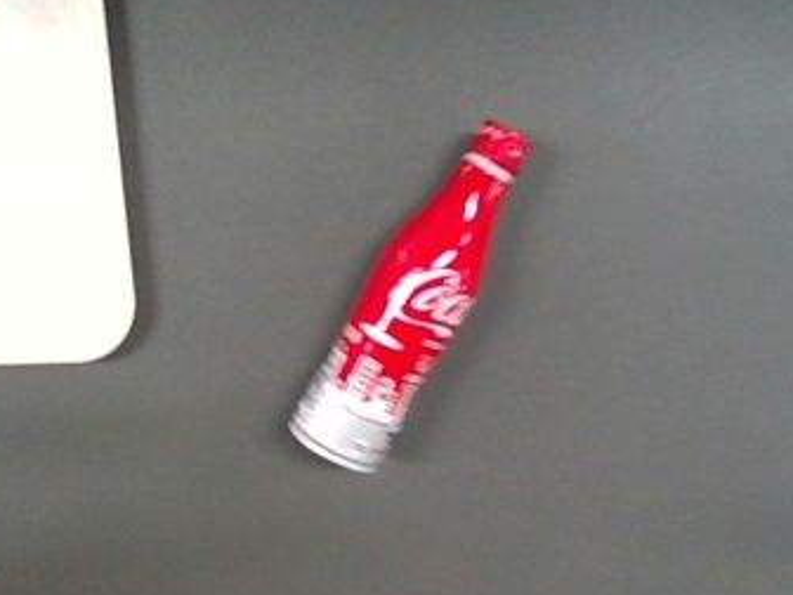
the bottle span across (centimeters): 4.9
the red cap camera range (centimeters): 44.0
length of the bottle (centimeters): 18.6
